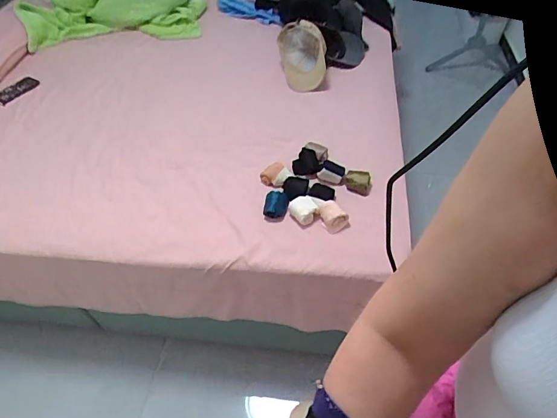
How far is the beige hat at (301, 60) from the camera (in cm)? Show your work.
Edge pixels: (298, 21), (309, 92)
True span ≈ 23.8 cm
Span in the image = √((309 - 298)² + (92 - 21)²) = 72 px
Focal length ≈ 410 px
Distance from the camera = focal length · true span / span in the image = 410 · 23.8 / 72 = 135.5 cm
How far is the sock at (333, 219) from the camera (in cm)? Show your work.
Edge pixels: (324, 202), (342, 229)
True span ≈ 8.3 cm
Span in the image = √((342 - 324)² + (229 - 202)²) = 32 px
Distance from the camera = focal length · true span / span in the image = 410 · 8.3 / 32 = 106.3 cm
